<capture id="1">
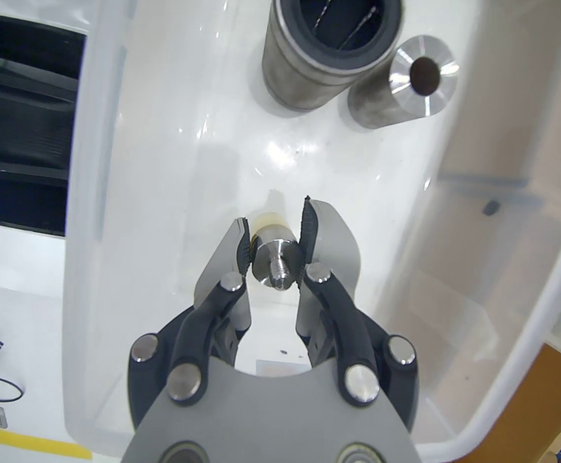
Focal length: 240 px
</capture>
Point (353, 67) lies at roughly 8.6 cm from the camera.
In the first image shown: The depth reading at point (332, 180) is 17.0 cm.
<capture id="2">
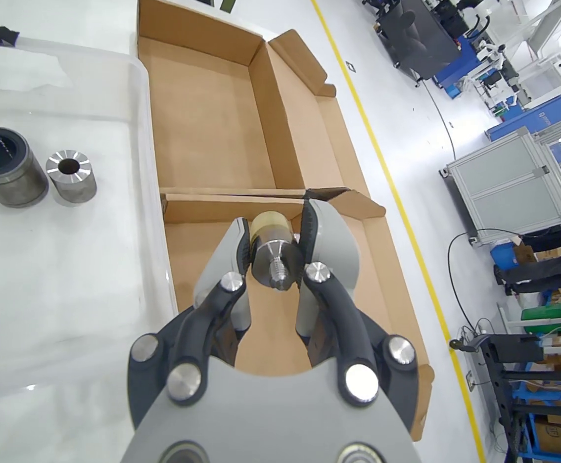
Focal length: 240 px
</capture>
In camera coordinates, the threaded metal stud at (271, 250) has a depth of 10.9 cm.
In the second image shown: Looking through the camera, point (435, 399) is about 139.9 cm away.
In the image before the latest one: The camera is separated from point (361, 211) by 18.0 cm.
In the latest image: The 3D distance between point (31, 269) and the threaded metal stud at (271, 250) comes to 27.9 cm.
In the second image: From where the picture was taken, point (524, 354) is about 149.2 cm away.
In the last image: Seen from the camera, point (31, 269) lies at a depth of 23.2 cm.
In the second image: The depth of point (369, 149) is 182.2 cm.
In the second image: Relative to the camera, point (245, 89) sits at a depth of 44.5 cm.
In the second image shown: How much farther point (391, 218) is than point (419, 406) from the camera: 134.7 cm.
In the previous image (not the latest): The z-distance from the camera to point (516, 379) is 10.7 cm.
